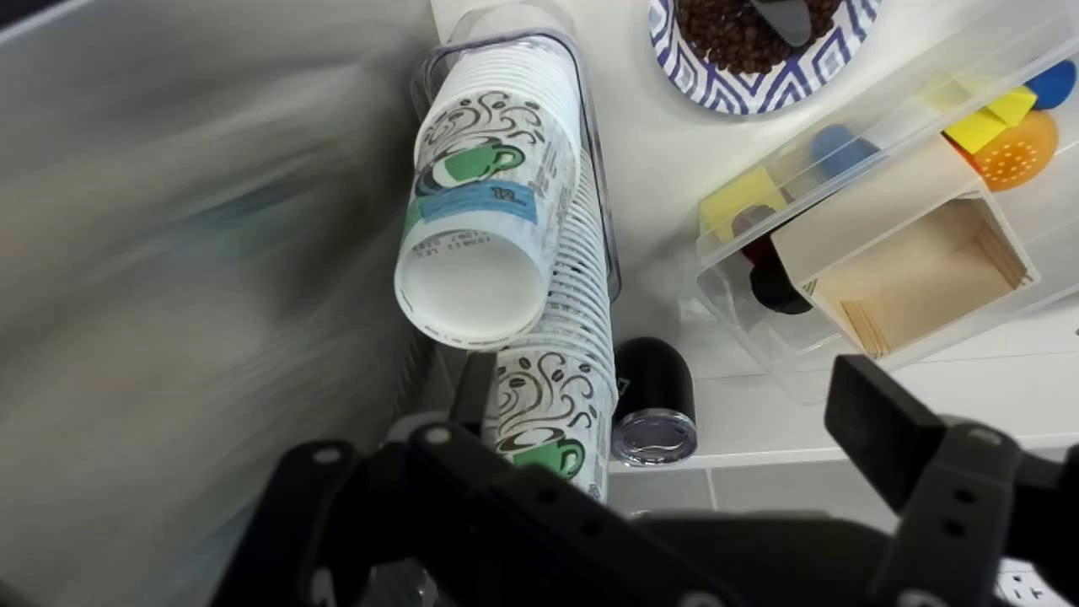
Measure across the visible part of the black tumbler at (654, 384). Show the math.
Actual size ≈ 12.7 cm
Endpoints: (654, 338), (654, 465)
Size in pixels = 465 − 338 = 127 px
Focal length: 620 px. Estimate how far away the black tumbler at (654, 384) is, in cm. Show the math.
Depth = focal length × actual size ÷ size in pixels = 620 × 12.7 ÷ 127 = 62.0 cm
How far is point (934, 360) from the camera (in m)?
0.660
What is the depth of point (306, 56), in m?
0.289
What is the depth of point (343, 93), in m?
0.319
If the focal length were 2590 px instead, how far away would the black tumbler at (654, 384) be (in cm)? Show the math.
Depth = focal length × actual size ÷ size in pixels = 2590 × 12.7 ÷ 127 = 259.0 cm
